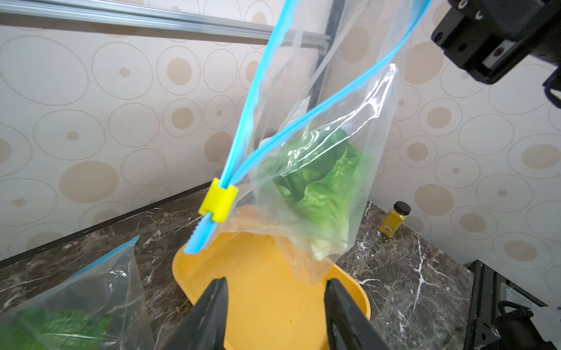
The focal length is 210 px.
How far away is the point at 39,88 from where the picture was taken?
337 mm

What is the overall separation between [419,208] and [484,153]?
23.7 centimetres

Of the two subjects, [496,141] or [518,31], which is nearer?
[518,31]

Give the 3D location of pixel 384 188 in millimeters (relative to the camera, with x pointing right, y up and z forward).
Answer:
(393, -48, 795)

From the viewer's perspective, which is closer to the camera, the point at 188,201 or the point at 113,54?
the point at 113,54

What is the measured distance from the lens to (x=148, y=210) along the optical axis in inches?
21.75

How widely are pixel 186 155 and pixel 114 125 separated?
19.3cm

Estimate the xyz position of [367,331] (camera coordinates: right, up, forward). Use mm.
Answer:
(27, -46, 66)

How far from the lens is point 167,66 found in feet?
1.50

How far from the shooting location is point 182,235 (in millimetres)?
518

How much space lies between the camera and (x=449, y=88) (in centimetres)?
58.7

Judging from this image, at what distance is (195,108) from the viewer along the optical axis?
557mm

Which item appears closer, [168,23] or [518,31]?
[518,31]

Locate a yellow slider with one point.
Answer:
(217, 200)

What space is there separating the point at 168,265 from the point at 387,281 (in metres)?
0.53

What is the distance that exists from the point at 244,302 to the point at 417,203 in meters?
0.65

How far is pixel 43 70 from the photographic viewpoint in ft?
1.08

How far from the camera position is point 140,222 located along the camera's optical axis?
0.52 meters
